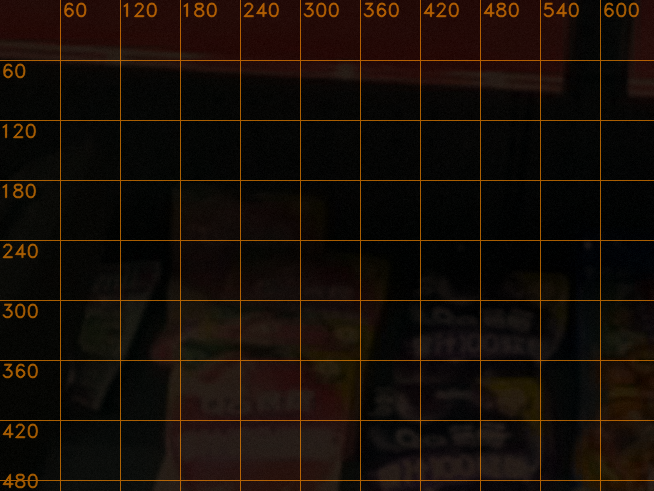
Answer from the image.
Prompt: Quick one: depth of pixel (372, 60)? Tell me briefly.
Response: The camera is 0.312 meters from pixel (372, 60).

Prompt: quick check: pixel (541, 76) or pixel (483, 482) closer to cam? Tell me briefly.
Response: Pretty sure it's pixel (541, 76).

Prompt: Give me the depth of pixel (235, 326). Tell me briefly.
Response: The camera is 0.710 meters from pixel (235, 326).

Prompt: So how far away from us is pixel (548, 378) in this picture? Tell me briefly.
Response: Approximately 0.692 meters.

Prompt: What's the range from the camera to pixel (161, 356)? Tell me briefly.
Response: I'd say 0.716 meters.

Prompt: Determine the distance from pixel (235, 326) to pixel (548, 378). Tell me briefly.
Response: I get 0.210 meters.

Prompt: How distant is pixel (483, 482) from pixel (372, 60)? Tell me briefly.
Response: Just about 0.382 meters.

